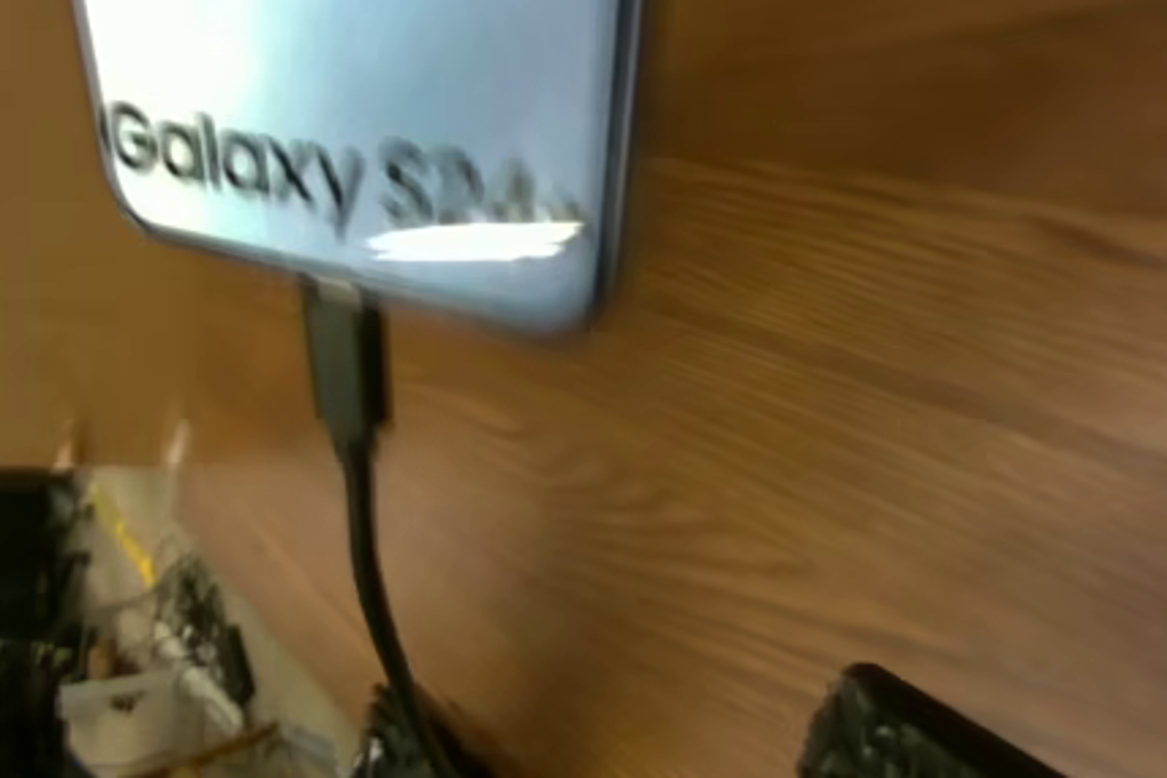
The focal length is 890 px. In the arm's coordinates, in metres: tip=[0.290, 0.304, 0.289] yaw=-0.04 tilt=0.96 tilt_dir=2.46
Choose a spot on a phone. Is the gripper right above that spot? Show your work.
Phone: at (360, 50)
Where the gripper would land: (1135, 545)
Gap right in the image ~ -0.004 m
Gap up in the image ~ 0.071 m
Image right, in the arm's axes = (cos(yaw), sin(yaw)) = (cos(-0.04), sin(-0.04)) = (0.999, -0.040)
Image up, in the arm's axes = (-sin(yaw), cos(yaw)) = (0.040, 0.999)
Move = gap right * image right + gap up * image up = -0.004 * (0.999, -0.040) + 0.071 * (0.040, 0.999) = (-0.001, 0.071) m
New position = tip + move = (0.290, 0.304) + (-0.001, 0.071) = (0.289, 0.375) m
Length of the move = sqrt((-0.001)**2 + 0.071**2) = 0.071 m
Lined up (within 0.02 m)? 0.071 >= 0.02, so no
